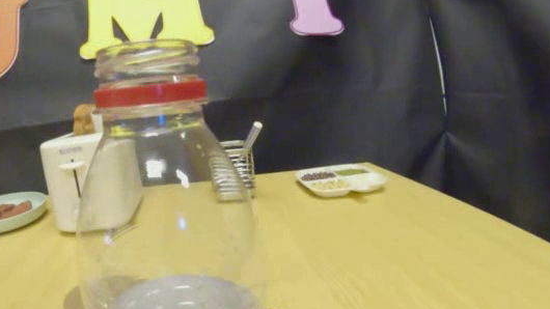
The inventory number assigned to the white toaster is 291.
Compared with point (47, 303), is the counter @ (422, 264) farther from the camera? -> yes
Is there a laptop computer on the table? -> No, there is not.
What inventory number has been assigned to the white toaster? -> The inventory number assigned to the white toaster is 291.
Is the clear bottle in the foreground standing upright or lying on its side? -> The clear bottle is standing upright.
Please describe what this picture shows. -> The picture shows a clear bottle with a red band around its neck in front of a light wooden table holding a white toaster, a wire holder and dishes of food, with a black backdrop bearing colourful letter-like cutouts behind.
